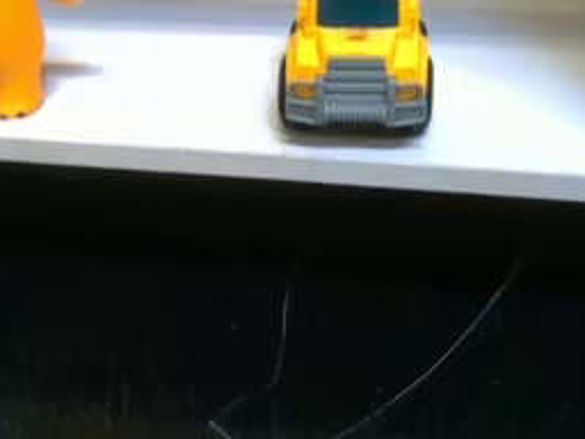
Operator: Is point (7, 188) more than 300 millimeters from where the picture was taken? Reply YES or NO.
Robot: YES.
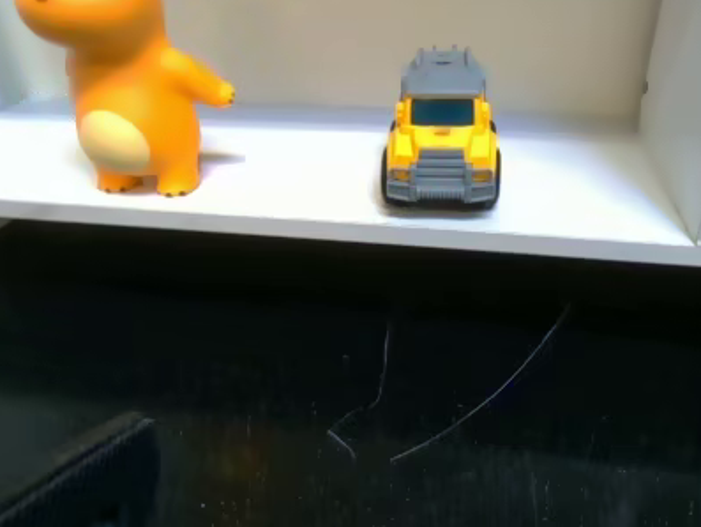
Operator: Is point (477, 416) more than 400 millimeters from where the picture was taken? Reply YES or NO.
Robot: NO.
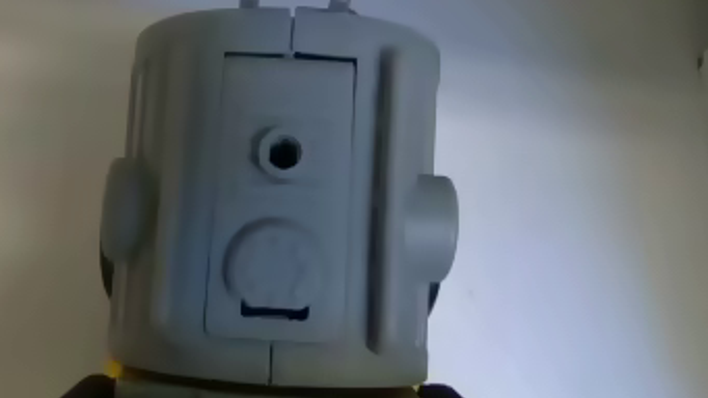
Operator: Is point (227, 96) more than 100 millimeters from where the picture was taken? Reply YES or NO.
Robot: NO.
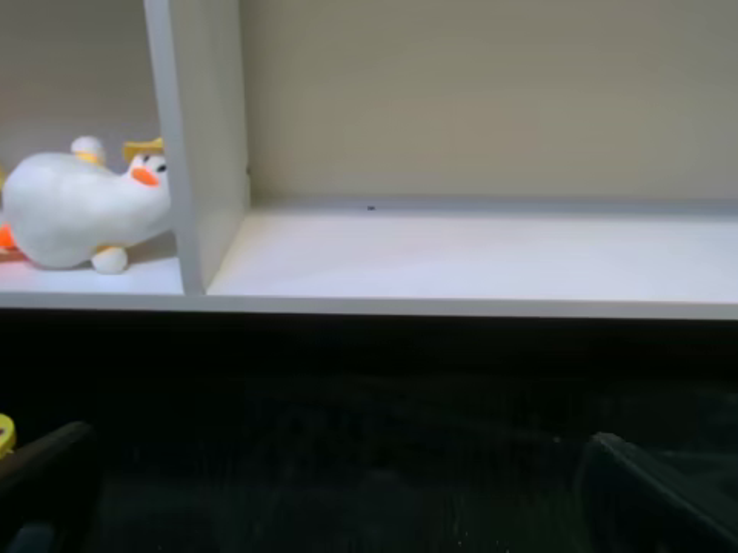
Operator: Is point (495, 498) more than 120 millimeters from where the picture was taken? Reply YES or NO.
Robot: YES.
